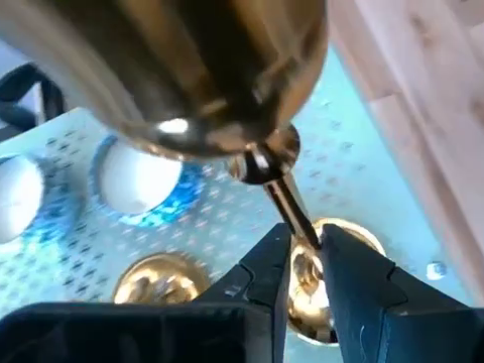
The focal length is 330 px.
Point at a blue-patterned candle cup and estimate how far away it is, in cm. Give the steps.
Position in the image: (20, 200)
Endpoints: (18, 244), (23, 155)
Apparent size = √((23 − 18)² + (244 − 155)²) = 89 px
True size ≈ 5.4 cm
Distance = focal length × true size / apparent size = 330 × 5.4 / 89 = 20.0 cm
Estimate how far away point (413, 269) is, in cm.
17.4
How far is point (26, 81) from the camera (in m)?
0.392
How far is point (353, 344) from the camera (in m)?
0.078
